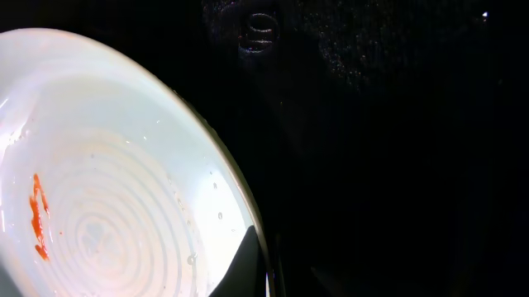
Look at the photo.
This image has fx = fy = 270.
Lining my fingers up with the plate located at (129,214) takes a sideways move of 6 centimetres left.
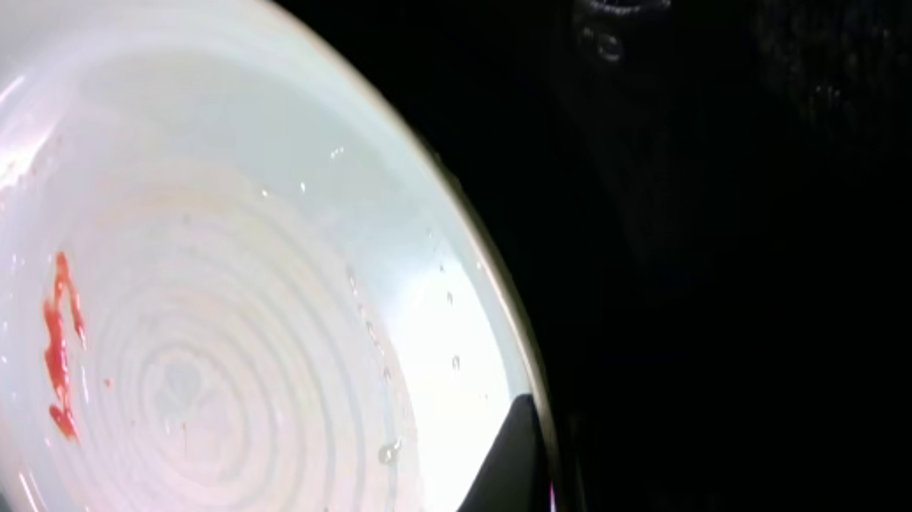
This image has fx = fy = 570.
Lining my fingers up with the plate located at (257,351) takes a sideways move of 6 centimetres left.
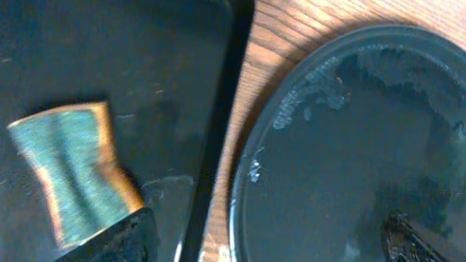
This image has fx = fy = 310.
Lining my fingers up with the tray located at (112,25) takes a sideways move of 12 centimetres left.
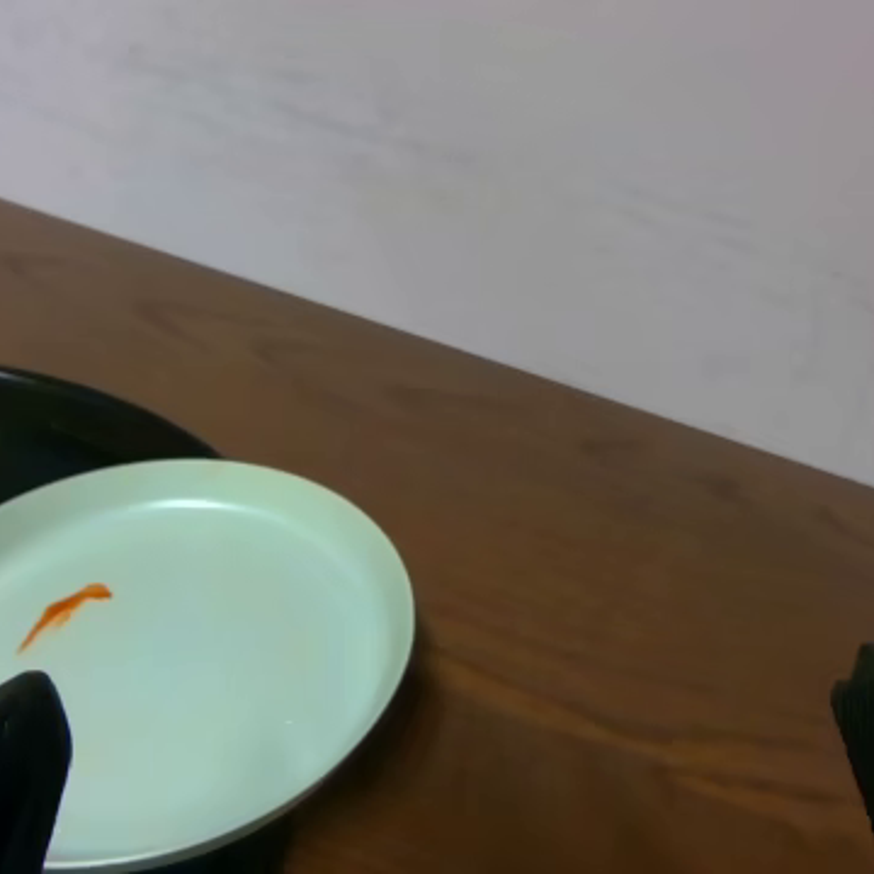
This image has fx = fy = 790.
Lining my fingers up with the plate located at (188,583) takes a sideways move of 10 centimetres left.
